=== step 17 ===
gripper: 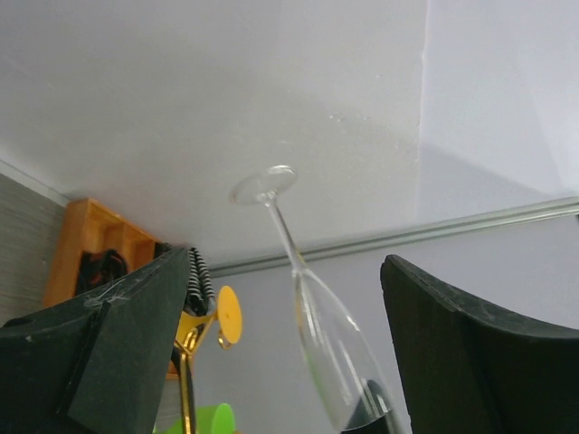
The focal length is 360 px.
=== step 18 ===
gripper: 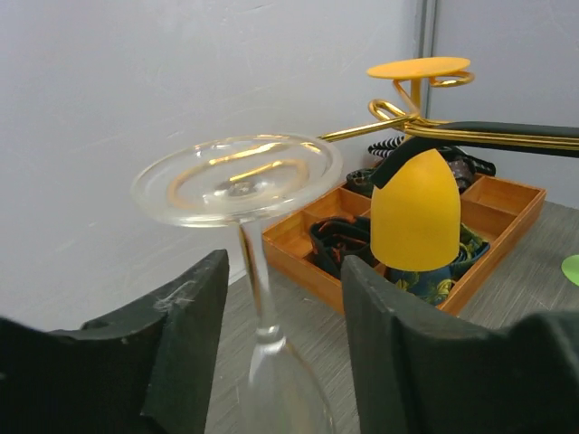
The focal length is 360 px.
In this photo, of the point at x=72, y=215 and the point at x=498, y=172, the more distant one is the point at x=498, y=172.
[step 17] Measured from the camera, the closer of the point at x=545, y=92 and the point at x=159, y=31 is the point at x=159, y=31.
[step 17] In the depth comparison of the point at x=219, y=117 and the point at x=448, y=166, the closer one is the point at x=219, y=117.
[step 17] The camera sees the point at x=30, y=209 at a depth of 0.516m.
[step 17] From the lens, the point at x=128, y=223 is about 0.648m away.
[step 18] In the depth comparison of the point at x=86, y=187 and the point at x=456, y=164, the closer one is the point at x=86, y=187.
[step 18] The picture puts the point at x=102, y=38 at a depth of 0.324m.
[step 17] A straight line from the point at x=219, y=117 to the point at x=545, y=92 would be 0.450m long.
